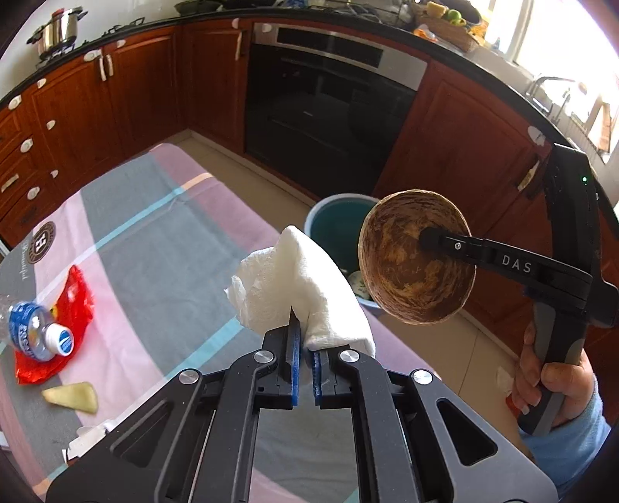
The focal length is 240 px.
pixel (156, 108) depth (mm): 880
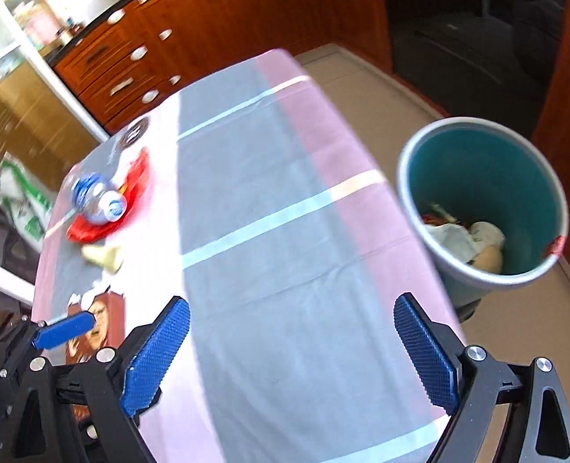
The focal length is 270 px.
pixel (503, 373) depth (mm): 53
